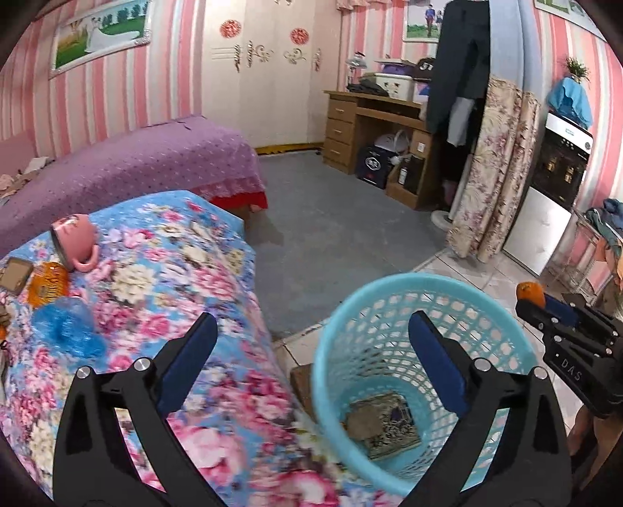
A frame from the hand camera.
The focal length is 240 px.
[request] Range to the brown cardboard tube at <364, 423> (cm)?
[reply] 29.2 centimeters
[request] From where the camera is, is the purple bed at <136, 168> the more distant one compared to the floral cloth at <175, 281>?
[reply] Yes
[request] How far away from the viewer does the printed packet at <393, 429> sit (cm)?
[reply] 28.9 centimeters
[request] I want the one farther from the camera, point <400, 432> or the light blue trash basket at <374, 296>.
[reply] Point <400, 432>
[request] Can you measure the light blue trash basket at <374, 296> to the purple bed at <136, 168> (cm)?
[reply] 96.5 centimeters
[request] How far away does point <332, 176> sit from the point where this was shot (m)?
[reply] 1.999 meters
